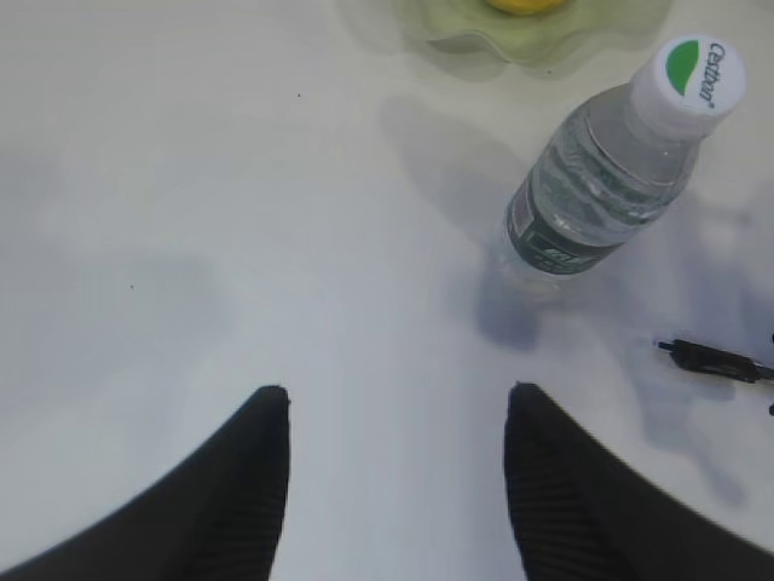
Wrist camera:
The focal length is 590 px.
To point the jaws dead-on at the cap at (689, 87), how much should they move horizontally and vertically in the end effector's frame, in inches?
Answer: Right by 3.7 in, then up by 2.3 in.
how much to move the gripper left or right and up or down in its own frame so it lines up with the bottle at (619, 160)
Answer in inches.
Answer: Right by 3.4 in, then up by 1.2 in.
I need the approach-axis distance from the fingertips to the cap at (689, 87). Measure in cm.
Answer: 9.9 cm.
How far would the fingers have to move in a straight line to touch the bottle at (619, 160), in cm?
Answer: 15.6 cm.
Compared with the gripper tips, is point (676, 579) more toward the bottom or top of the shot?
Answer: Bottom.
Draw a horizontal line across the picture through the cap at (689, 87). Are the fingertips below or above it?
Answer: Below.
